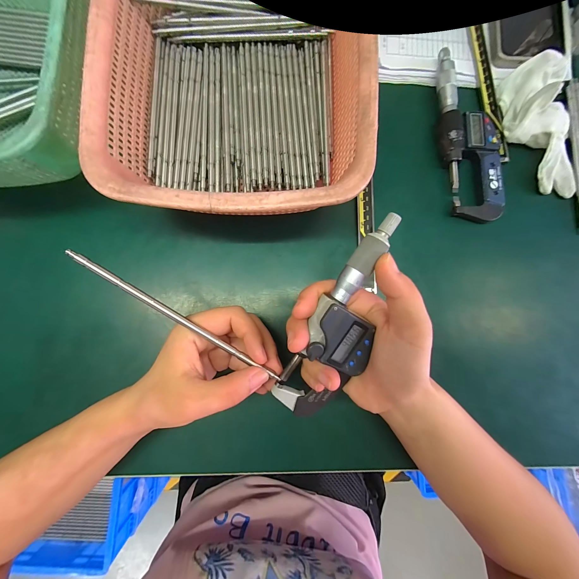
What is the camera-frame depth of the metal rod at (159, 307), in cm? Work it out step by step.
Opposite edges: (65, 250), (279, 379)
Physical size parallel to the image plane ≈ 17.3 cm
Size in the image = sqrt((279 - 65)^2 + (379 - 250)^2) = 250 px
Focal length ≈ 240 px
Depth = focal length * physical size / size in the image = 240 * 17.3 / 250 = 16.6 cm
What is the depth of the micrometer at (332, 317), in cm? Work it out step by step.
Opposite edges: (400, 217), (296, 414)
Physical size parallel to the image plane ≈ 15.8 cm
Size in the image = sqrt((400 - 296)^2 + (414 - 217)^2) = 223 px
Depth = focal length * physical size / size in the image = 240 * 15.8 / 223 = 17.0 cm
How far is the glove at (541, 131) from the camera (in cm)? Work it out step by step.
Opposite edges: (536, 54), (543, 194)
Physical size parallel to the image plane ≈ 13.9 cm
Size in the image = sqrt((543 - 536)^2 + (194 - 54)^2) = 140 px
Depth = focal length * physical size / size in the image = 240 * 13.9 / 140 = 23.8 cm
